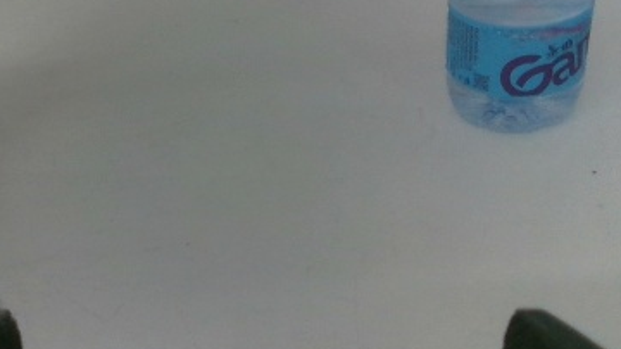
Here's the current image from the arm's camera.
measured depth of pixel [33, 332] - 323mm
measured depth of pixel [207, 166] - 403mm
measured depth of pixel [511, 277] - 335mm
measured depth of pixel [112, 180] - 399mm
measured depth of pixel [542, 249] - 346mm
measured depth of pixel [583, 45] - 377mm
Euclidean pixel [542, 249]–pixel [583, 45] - 100mm
